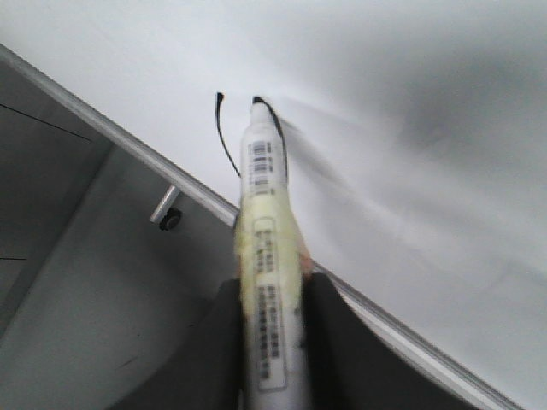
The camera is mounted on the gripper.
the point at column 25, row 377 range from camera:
132.0 cm
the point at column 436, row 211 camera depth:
13.7 cm
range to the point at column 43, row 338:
132.1 cm
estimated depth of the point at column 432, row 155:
12.2 cm
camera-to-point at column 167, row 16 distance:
16.7 cm
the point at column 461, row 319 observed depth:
17.1 cm
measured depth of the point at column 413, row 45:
10.2 cm
